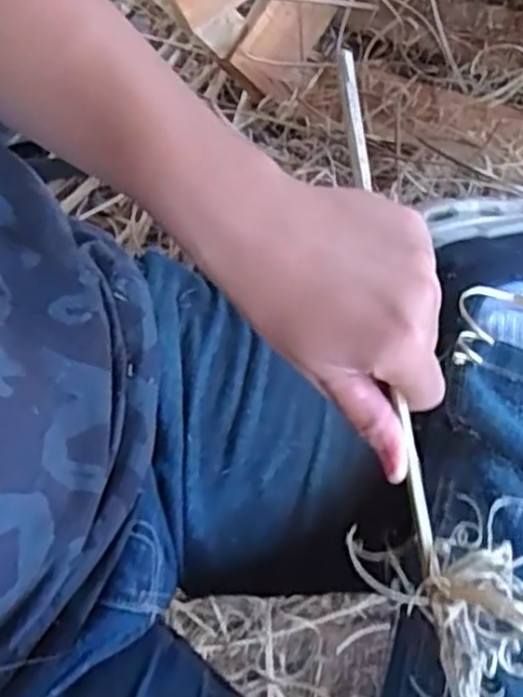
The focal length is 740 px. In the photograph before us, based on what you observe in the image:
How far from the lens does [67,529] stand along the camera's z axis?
37.6cm

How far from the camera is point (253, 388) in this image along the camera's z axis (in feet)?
1.460

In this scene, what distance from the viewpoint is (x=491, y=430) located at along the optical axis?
1.310 feet

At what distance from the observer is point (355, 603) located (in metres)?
0.628

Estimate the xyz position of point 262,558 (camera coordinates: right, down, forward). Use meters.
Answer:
(0.005, 0.121, 0.472)

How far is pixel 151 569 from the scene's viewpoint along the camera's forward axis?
412 mm

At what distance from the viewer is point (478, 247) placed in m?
0.441

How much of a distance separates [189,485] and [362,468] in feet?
0.315

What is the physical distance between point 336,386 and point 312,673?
38.0 cm

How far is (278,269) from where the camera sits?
304mm

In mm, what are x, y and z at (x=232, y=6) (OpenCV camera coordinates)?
(-28, -322, 673)

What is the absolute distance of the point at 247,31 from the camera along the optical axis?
27.41 inches

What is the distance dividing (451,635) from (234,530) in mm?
169

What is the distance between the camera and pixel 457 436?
0.410 meters

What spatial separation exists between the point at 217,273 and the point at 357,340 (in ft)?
0.214

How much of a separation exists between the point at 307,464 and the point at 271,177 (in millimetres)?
189

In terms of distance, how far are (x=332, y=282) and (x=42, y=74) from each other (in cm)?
15.2

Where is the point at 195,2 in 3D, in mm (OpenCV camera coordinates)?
(-60, -319, 662)
